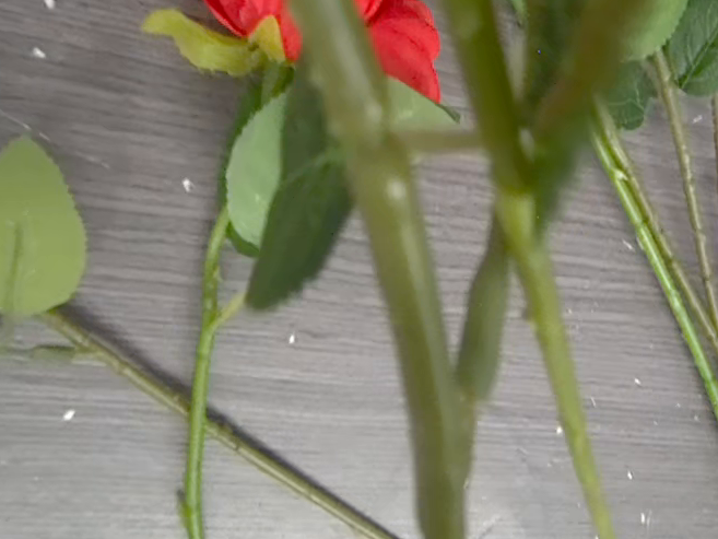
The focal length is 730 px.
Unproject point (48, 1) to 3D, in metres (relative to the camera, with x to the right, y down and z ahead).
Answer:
(-0.092, -0.077, 0.225)

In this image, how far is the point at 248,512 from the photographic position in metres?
0.254

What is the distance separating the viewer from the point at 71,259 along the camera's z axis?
20.9 centimetres

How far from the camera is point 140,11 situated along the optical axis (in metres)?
0.230

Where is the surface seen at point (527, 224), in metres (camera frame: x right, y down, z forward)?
(0.020, -0.005, 0.084)

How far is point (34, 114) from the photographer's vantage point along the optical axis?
0.746 feet

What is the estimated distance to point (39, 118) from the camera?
0.748 ft

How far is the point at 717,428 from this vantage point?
293 mm

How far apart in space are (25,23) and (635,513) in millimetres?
269

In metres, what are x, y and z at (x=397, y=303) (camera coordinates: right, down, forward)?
(0.005, 0.003, 0.076)

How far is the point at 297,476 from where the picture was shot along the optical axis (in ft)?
0.842

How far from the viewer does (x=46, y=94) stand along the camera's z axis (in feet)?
0.746

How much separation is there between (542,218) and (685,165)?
226 millimetres

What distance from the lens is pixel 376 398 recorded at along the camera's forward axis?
0.260 metres
